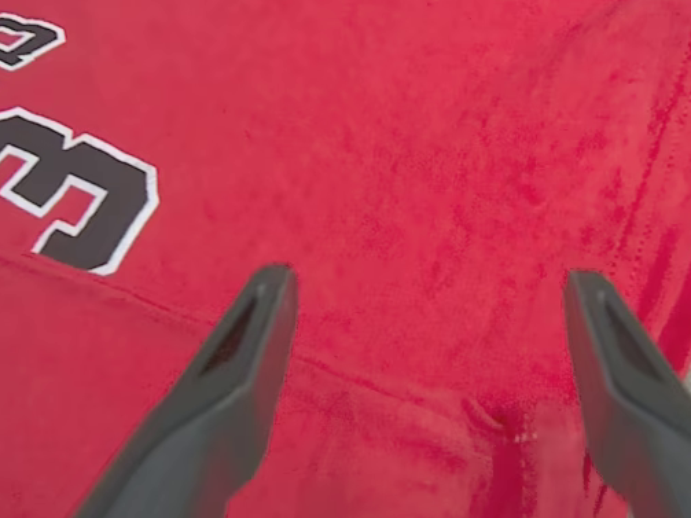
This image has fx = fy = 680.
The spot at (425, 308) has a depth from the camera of 6.7 inches.
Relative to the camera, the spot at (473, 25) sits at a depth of 8.2 inches.
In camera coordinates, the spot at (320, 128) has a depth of 8.0 inches.
